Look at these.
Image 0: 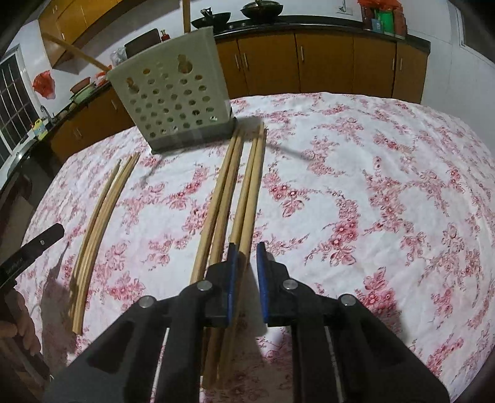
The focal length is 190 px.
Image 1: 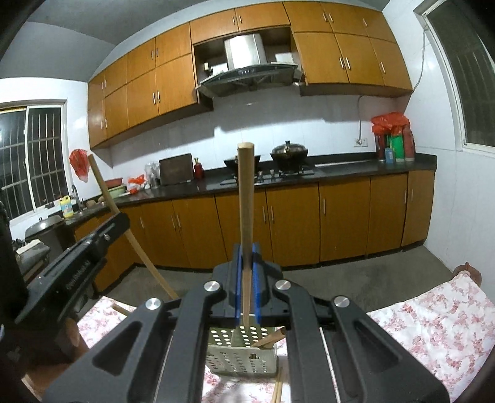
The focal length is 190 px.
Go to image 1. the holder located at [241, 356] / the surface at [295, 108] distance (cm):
190.5
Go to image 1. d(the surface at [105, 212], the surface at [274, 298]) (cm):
203.2
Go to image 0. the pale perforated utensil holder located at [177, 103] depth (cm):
19.4
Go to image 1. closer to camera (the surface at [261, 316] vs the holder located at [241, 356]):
surface at [261, 316]
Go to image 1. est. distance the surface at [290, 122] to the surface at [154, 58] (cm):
156.2
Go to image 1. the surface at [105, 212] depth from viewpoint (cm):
152.5
